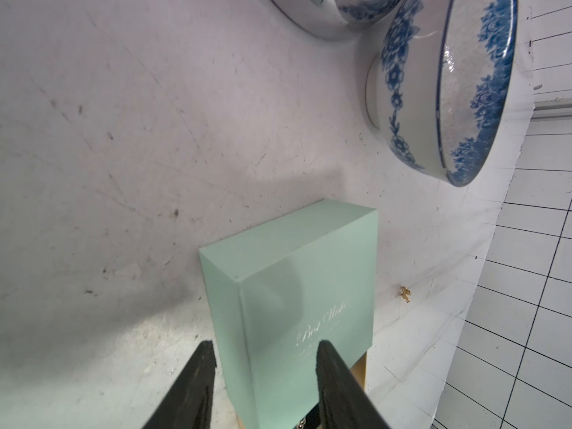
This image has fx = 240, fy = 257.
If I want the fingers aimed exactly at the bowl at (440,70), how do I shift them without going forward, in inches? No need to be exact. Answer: Approximately 3 inches to the right and 4 inches up.
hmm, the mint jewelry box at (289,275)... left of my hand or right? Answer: Right, I think.
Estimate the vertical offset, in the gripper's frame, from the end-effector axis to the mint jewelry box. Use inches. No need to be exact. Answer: Estimate: 1 inch up.
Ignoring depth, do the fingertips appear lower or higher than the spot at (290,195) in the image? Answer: The fingertips are lower in the image.
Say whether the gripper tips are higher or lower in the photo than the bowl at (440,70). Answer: In the photo, the gripper tips appear lower than the bowl at (440,70).
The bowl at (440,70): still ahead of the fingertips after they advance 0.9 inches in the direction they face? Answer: Yes.
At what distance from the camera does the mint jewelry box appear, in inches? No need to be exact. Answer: Close to 4 inches.
